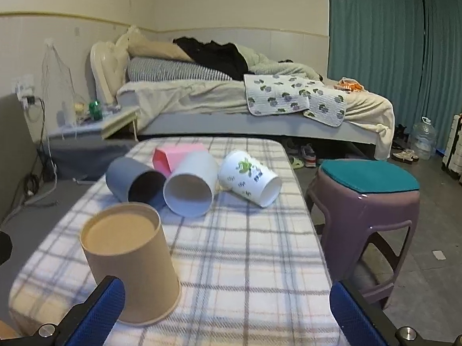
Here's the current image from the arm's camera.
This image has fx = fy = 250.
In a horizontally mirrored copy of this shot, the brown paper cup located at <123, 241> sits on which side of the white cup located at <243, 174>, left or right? right
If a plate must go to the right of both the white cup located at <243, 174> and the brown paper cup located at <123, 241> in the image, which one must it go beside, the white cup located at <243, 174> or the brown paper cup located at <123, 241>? the white cup
